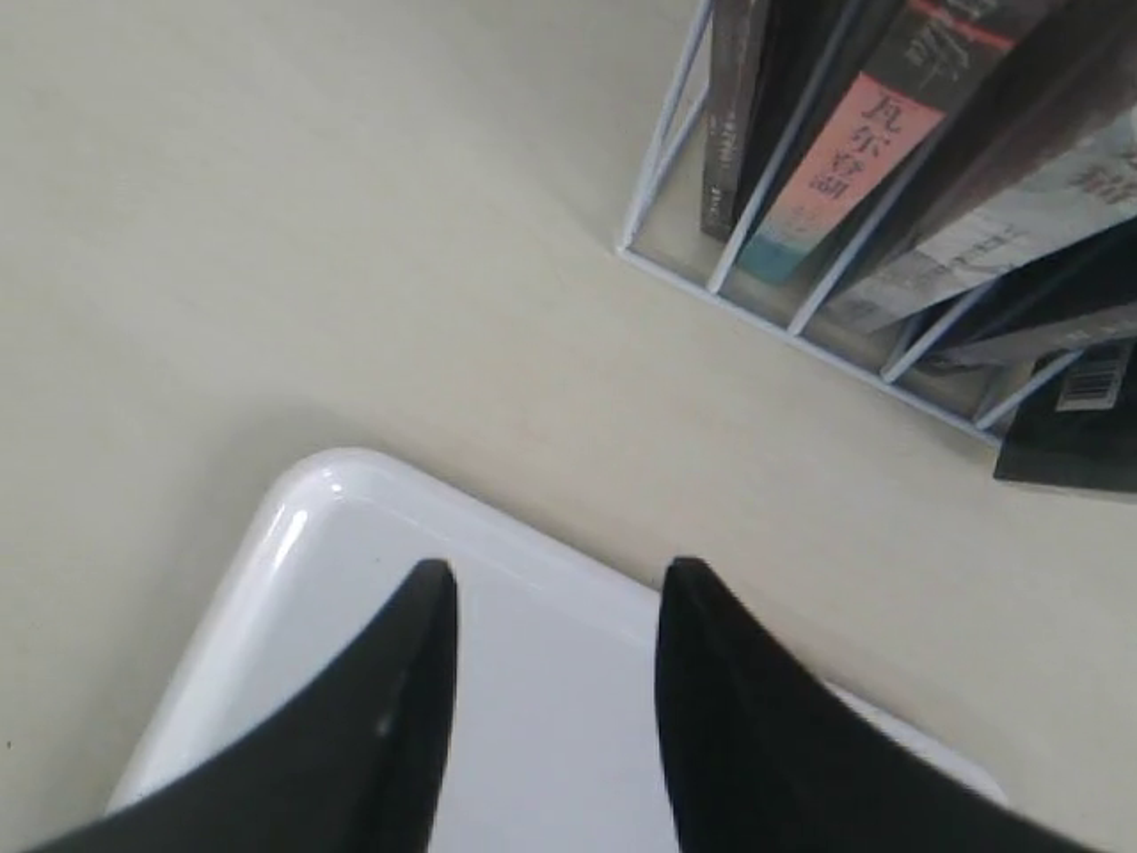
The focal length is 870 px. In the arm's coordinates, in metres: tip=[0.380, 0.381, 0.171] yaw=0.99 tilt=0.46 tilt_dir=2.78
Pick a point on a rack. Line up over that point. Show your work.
Rack: at (985, 418)
Where the gripper would land: (607, 533)
Error right in the picture ~ 0.120 m
Error up in the picture ~ 0.039 m
Picture right, in the arm's axes = (cos(yaw), sin(yaw)) = (cos(0.99), sin(0.99)) = (0.549, 0.836)
Picture up, in the arm's axes = (-sin(yaw), cos(yaw)) = (-0.836, 0.549)
Move = error right * picture right + error up * picture up = 0.120 * (0.549, 0.836) + 0.039 * (-0.836, 0.549) = (0.033, 0.122) m
New position = tip + move = (0.380, 0.381) + (0.033, 0.122) = (0.413, 0.503) m
Length of the move = sqrt(0.033**2 + 0.122**2) = 0.126 m
Lined up already (within 0.02 m)? 0.126 >= 0.02, so no
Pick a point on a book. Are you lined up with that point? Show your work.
Book: at (942, 45)
Where the gripper would land: (607, 533)
Error right in the picture ~ 0.056 m
Error up in the picture ~ 0.088 m
Picture right, in the arm's axes = (cos(yaw), sin(yaw)) = (cos(0.99), sin(0.99)) = (0.549, 0.836)
Picture up, in the arm's axes = (-sin(yaw), cos(yaw)) = (-0.836, 0.549)
Move = error right * picture right + error up * picture up = 0.056 * (0.549, 0.836) + 0.088 * (-0.836, 0.549) = (-0.043, 0.095) m
New position = tip + move = (0.380, 0.381) + (-0.043, 0.095) = (0.337, 0.476) m
Length of the move = sqrt((-0.043)**2 + 0.095**2) = 0.104 m
Lined up (within 0.02 m)? 0.104 >= 0.02, so no
